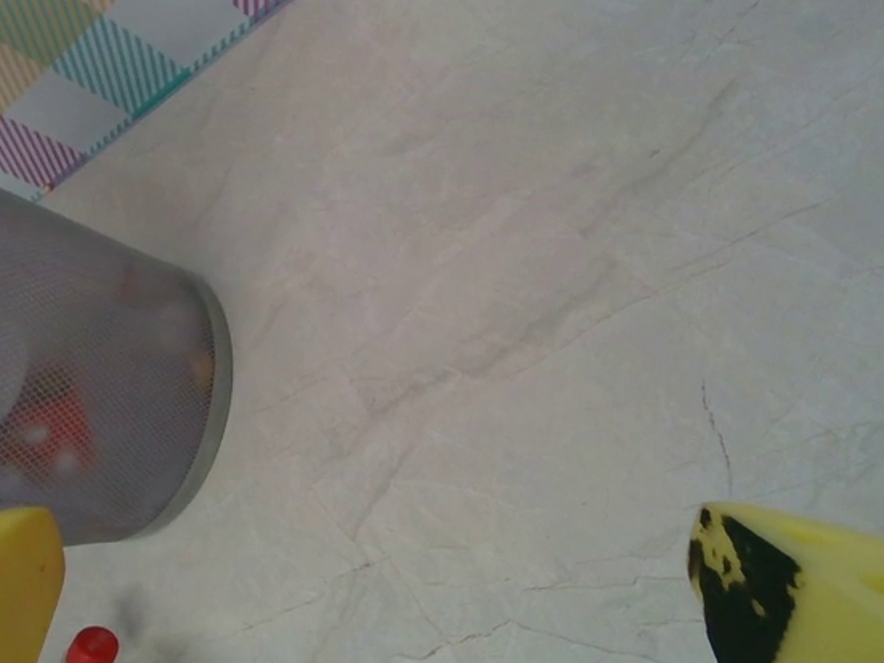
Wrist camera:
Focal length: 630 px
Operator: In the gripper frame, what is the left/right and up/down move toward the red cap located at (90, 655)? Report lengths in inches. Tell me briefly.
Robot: Go 7 in left and 12 in down.
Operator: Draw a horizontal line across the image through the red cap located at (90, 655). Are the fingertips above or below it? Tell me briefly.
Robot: In the image, the fingertips are above the red cap located at (90, 655).
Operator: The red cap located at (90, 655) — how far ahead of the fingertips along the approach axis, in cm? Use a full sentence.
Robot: Moving straight along its axis, the tool tip reaches the level of the red cap located at (90, 655) after 19 cm.
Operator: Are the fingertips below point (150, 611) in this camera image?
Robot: No.
